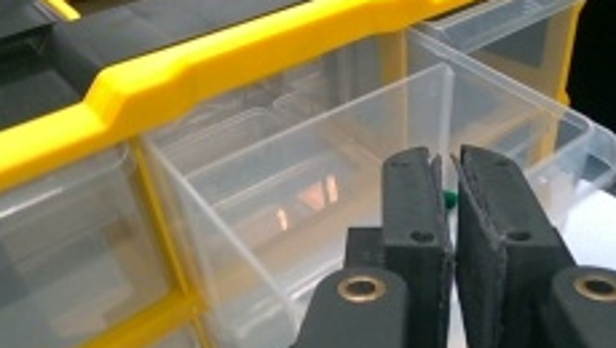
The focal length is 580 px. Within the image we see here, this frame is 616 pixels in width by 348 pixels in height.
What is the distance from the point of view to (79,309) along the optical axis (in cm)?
22.3

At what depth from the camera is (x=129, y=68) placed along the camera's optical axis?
0.618 feet

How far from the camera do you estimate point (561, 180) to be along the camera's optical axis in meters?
0.168

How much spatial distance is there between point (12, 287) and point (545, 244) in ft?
0.603

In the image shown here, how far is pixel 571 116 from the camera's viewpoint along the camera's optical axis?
184mm

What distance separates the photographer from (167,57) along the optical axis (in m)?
0.193

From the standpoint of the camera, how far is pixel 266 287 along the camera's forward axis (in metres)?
0.145

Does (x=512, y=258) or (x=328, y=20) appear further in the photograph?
(x=328, y=20)

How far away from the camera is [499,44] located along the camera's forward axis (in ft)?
0.989

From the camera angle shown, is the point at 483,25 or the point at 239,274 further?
the point at 483,25

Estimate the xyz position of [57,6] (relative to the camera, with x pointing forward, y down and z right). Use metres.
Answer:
(0.242, -0.066, -0.098)

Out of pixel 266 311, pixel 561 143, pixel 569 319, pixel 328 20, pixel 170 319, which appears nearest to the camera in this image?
pixel 569 319

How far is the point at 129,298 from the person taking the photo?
23.5 centimetres

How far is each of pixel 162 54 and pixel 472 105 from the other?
4.63 inches

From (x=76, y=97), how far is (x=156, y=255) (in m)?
0.070

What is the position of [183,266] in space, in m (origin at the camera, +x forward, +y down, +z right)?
(0.239, 0.037, -0.048)

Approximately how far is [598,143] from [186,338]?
0.178 m
